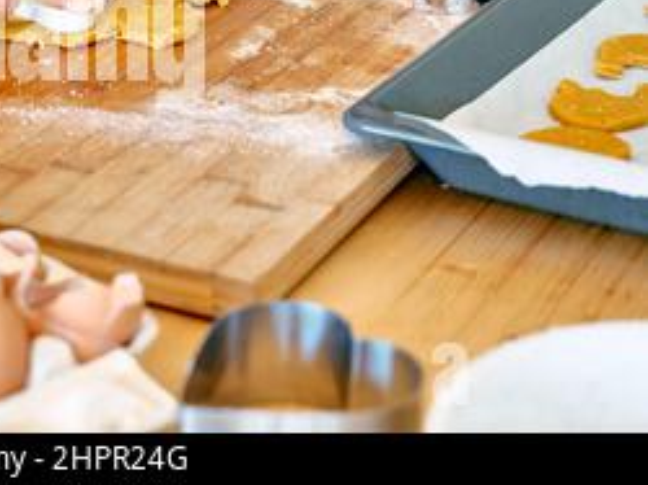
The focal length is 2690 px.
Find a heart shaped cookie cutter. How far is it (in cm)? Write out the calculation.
Location: (299, 377)
Edges: (190, 372), (421, 385)
Apparent size = √((421 - 190)² + (385 - 372)²) = 231 px
Real size ≈ 8.1 cm
Distance from the camera = focal length · real size / apparent size = 2690 · 8.1 / 231 = 94.3 cm
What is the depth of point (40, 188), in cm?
115.3
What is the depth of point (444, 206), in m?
1.162
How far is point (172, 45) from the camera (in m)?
1.318
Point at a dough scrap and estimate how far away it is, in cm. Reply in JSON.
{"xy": [128, 19], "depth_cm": 134.1}
